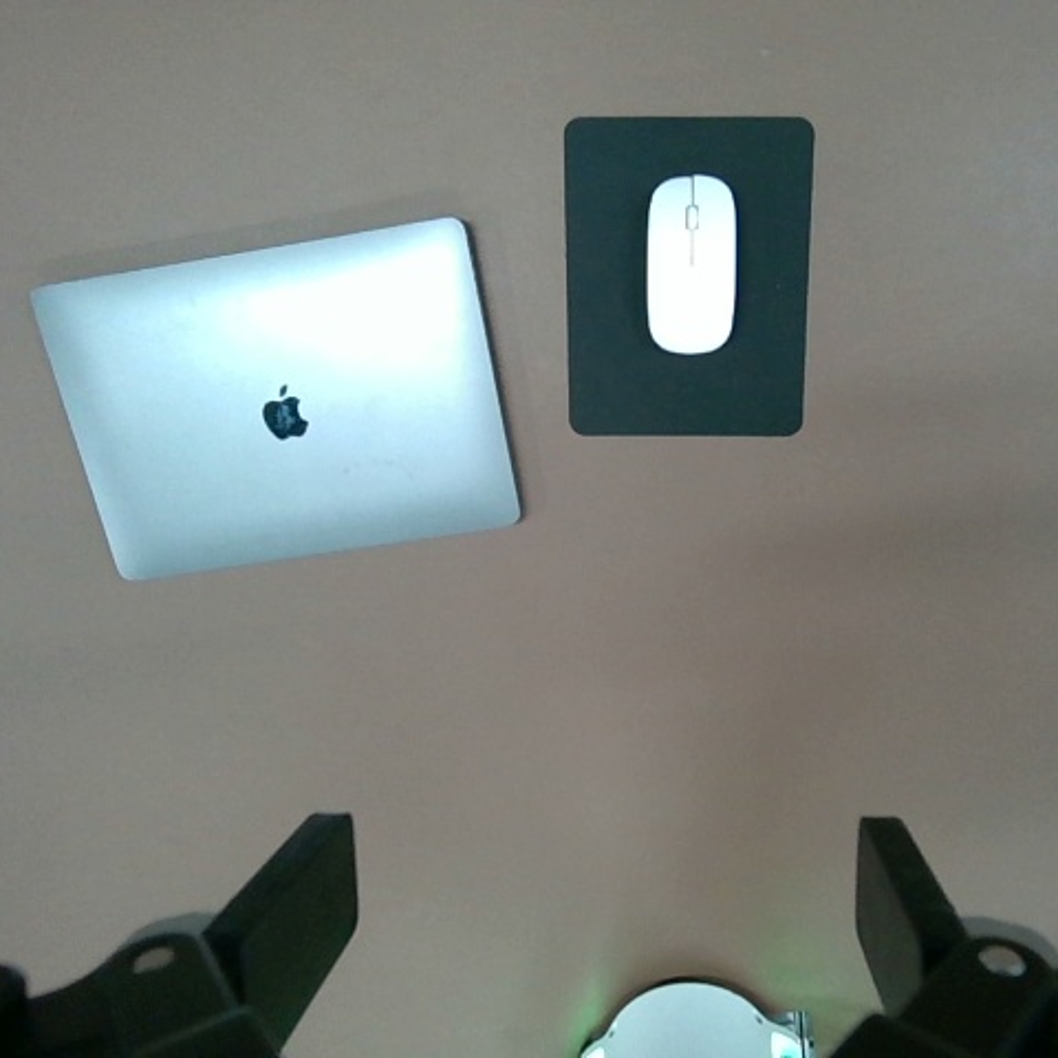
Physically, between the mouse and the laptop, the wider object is the laptop.
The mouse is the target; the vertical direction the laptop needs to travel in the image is up.
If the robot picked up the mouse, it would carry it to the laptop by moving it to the left in the frame.
